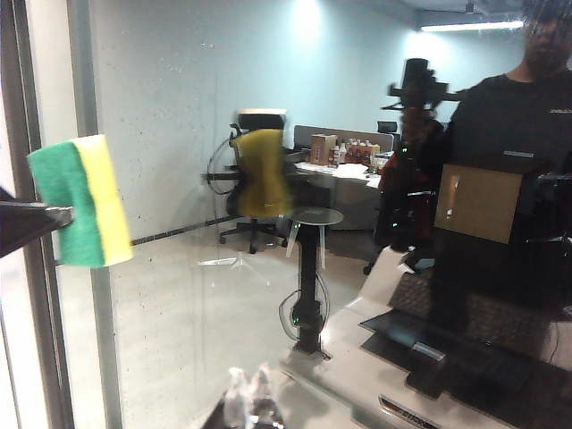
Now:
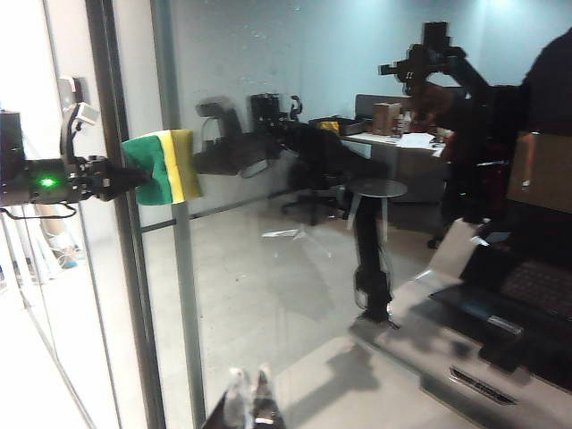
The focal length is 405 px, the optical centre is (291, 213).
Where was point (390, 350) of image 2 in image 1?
[322, 383]
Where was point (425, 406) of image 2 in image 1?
out of view
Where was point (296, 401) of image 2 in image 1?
out of view
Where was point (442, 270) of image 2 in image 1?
[372, 297]
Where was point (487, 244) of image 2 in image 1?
[413, 271]
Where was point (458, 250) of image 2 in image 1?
[387, 278]
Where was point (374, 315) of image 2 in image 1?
[306, 346]
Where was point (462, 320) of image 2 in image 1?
[391, 347]
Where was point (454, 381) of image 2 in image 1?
[383, 410]
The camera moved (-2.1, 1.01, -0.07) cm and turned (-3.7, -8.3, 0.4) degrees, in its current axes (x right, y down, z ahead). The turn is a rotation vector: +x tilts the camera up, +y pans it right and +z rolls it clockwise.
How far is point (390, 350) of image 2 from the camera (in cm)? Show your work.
In image 1: (322, 383)
Lens distortion: small
Without the rotation = (322, 383) rotated by (3.7, 8.3, -0.4) degrees = (382, 356)
Shift in x = 382 - 390 = -8 px, too small to triangulate
Depth by eye ≈ 102.3 cm
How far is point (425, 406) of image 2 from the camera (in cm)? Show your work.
In image 1: out of view, so can't triangulate
Depth by eye ≈ 89.2 cm
